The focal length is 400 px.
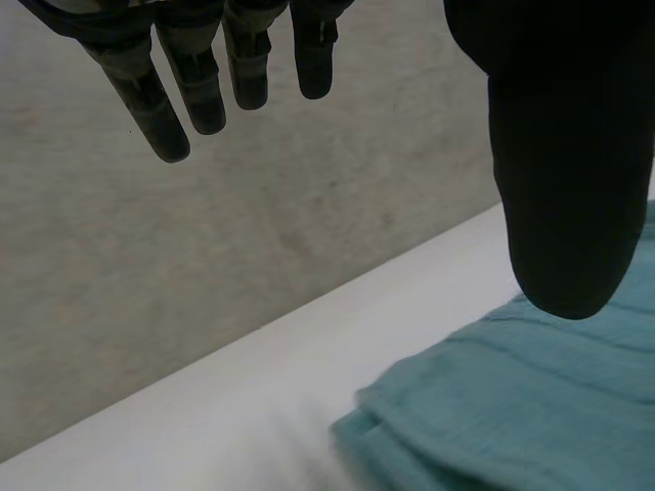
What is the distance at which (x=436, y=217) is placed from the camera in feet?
2.590

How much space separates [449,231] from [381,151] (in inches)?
8.11

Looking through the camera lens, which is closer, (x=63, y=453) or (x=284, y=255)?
(x=63, y=453)

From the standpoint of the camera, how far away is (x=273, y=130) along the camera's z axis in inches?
26.03

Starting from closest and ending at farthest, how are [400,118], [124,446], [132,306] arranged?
1. [124,446]
2. [132,306]
3. [400,118]

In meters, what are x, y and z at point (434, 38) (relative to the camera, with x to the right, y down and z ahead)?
(0.207, -0.413, 0.781)

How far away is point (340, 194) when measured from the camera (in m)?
0.709

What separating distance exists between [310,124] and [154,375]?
47.2cm

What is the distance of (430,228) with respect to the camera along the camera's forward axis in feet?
2.568

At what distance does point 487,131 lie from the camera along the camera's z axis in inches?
33.01

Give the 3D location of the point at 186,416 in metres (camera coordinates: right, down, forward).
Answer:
(-0.167, 0.198, 0.469)

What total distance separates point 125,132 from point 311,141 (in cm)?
28.7

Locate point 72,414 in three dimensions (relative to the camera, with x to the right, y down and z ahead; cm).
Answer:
(-35.9, 23.3, 55.7)

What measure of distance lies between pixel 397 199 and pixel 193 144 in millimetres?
370

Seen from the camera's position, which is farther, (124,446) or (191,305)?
(191,305)

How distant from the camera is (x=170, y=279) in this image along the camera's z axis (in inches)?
23.78

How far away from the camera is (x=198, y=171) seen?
617 millimetres

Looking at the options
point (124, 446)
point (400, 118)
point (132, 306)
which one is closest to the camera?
point (124, 446)

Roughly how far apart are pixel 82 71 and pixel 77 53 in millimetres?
24

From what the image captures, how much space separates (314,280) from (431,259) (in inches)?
7.98

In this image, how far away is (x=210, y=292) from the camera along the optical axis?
627 mm

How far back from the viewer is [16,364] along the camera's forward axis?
0.533 m

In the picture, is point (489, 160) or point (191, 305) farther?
point (489, 160)
